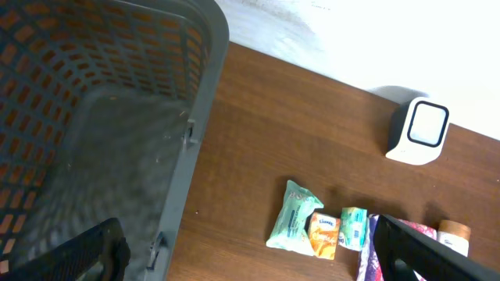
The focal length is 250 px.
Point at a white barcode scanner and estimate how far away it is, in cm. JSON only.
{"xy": [420, 117], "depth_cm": 50.1}
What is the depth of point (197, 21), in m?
0.280
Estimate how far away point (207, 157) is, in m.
0.512
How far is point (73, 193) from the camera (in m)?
0.435
